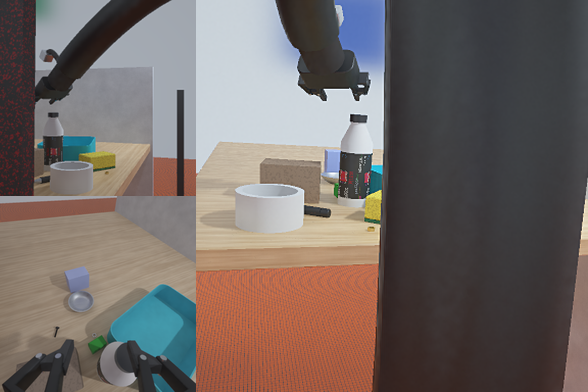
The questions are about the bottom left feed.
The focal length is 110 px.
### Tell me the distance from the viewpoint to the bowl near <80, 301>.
about 0.348m

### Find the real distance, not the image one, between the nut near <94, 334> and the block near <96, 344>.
about 0.037m

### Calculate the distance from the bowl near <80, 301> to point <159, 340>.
about 0.242m

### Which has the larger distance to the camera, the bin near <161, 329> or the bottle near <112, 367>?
the bin

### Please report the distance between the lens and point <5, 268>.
about 0.419m

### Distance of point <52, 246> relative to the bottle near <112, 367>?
about 0.556m

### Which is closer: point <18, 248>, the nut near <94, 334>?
the nut near <94, 334>

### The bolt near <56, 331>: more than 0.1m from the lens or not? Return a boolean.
true

